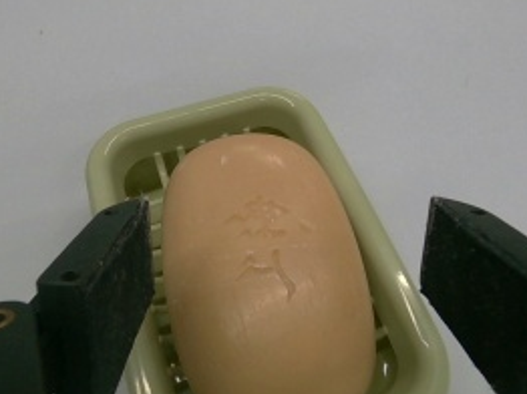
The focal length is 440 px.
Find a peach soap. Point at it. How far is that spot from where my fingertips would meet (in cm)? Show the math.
Where the fingertips would meet: at (278, 232), depth ~ 11.4 cm
Peach soap: at (268, 286), depth ~ 10.9 cm
Ahead = object depth - fingertip depth = 10.9 - 11.4 = -0.5 cm
Right of the fingertips ~ -0.3 cm
Down from the fingertips ~ 1.3 cm
Distance = sqrt(ahead**2 + right**2 + down**2) = sqrt((-0.5)**2 + (-0.3)**2 + 1.3**2) = 1.4 cm
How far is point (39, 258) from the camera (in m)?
0.17
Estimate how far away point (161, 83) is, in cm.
20.6
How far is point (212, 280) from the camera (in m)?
0.11
